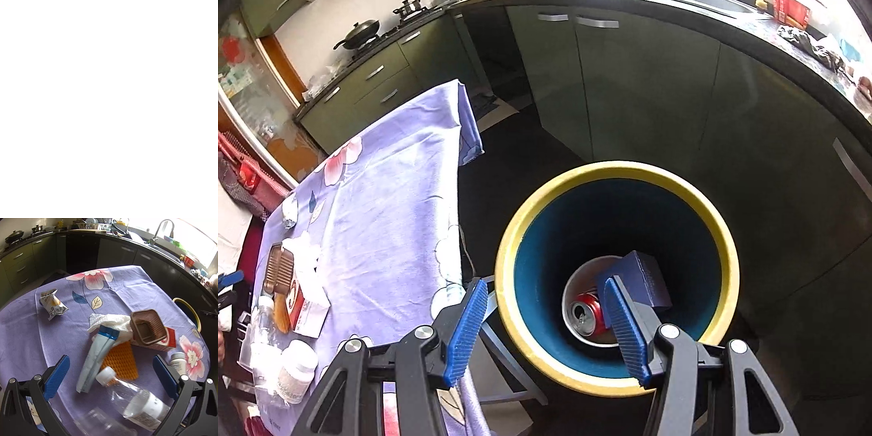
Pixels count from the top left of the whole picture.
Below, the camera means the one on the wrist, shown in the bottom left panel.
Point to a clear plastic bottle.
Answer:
(128, 396)

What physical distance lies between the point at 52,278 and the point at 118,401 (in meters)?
1.80

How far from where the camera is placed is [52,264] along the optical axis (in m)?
1.27

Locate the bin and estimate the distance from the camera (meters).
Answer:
(194, 315), 0.461 meters

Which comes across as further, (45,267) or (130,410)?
(45,267)

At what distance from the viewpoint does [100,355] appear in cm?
16.2

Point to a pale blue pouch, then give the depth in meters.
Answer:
(95, 362), 0.156 meters

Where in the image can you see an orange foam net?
[121, 360]

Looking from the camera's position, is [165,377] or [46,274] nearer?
[165,377]

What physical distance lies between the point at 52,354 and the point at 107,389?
0.13m

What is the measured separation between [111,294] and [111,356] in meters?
0.20

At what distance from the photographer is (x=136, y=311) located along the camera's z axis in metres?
0.19

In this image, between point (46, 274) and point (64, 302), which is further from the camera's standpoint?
point (46, 274)

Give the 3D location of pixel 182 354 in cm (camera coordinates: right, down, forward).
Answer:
(17.3, 6.5, 19.2)

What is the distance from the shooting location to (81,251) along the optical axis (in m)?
0.96

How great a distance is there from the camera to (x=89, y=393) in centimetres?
16.1

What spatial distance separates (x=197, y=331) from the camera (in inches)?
11.73

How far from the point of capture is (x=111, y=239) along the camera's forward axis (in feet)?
2.25

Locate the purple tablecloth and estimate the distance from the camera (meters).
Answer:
(28,338), 0.185 meters

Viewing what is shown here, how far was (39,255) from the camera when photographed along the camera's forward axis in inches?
37.68

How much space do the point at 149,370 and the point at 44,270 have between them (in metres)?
1.82

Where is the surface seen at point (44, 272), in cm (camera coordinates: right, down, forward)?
(-104.4, -88.4, 124.7)

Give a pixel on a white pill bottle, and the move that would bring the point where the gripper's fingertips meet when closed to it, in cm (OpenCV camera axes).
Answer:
[177,362], offset (15.0, 4.2, 5.1)
